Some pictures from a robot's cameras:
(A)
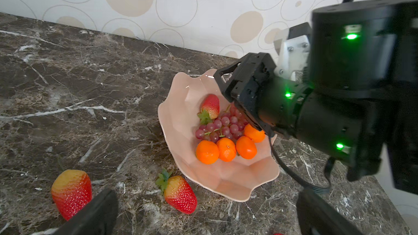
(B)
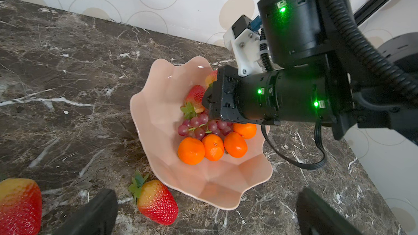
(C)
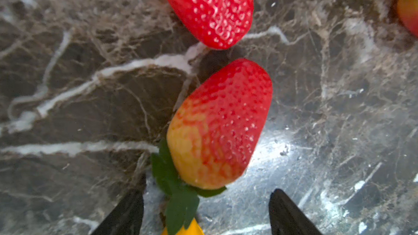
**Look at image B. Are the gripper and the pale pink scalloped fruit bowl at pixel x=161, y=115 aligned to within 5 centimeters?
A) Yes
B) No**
B

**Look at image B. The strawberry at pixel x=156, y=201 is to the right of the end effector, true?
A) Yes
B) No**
B

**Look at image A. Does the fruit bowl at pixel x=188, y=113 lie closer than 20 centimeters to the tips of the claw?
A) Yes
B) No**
B

